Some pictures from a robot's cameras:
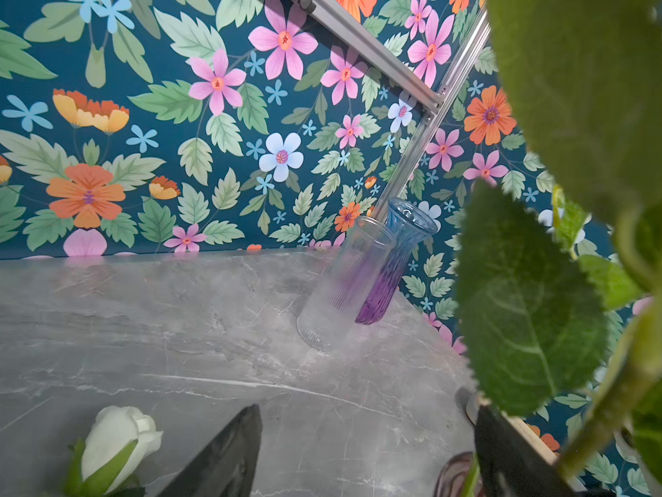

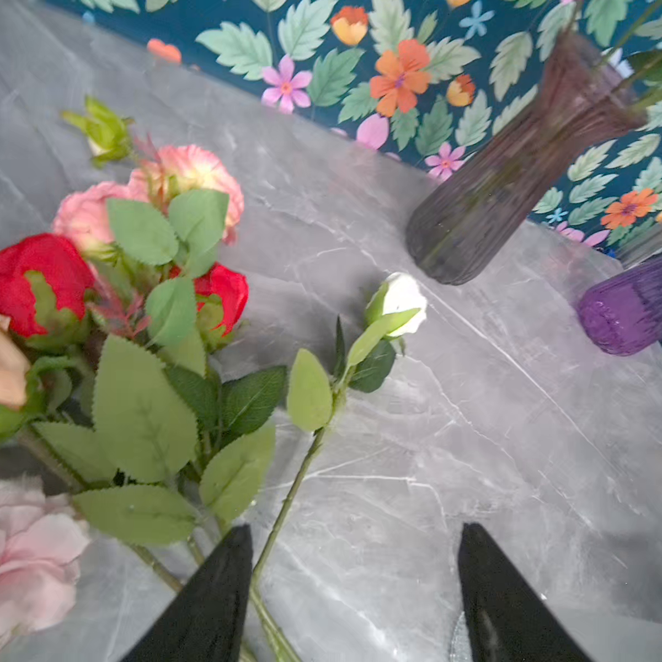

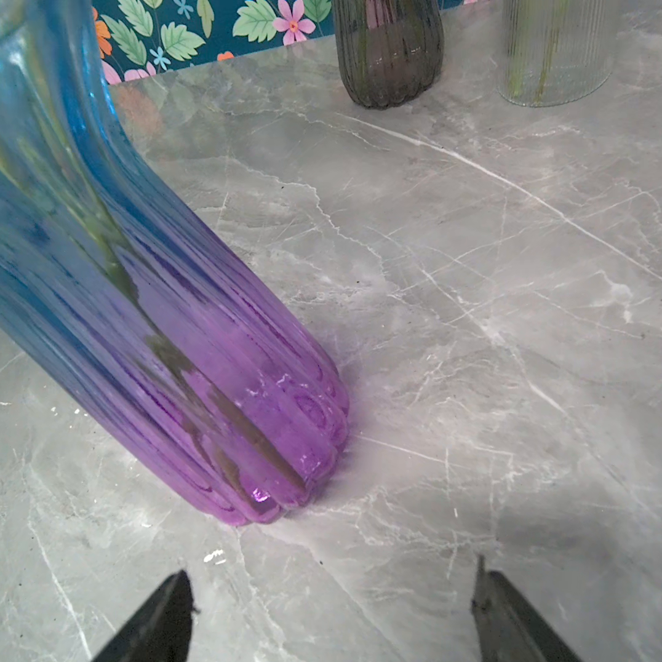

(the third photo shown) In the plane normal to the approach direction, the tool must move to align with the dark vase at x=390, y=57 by 5.8 cm to the right and 14.6 cm up.
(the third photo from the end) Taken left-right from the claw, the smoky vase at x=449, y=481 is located 4.4 cm to the right.
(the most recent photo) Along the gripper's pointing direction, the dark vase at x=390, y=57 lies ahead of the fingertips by 38.8 cm.
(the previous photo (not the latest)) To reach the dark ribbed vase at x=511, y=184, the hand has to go right.
